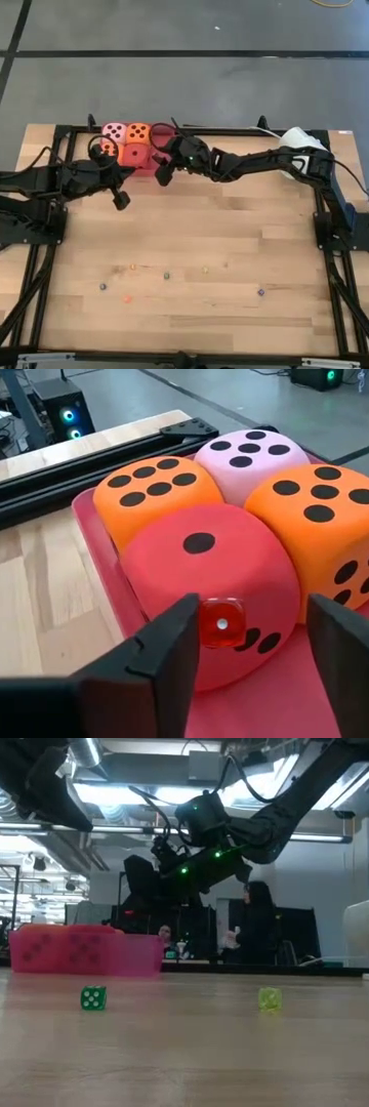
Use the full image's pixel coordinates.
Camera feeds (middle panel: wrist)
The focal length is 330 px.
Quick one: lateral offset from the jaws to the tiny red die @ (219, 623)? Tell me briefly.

For the tiny red die @ (219, 623): 0.5 inches to the left.

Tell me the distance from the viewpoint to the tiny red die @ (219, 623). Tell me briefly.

I'd say 4.1 inches.

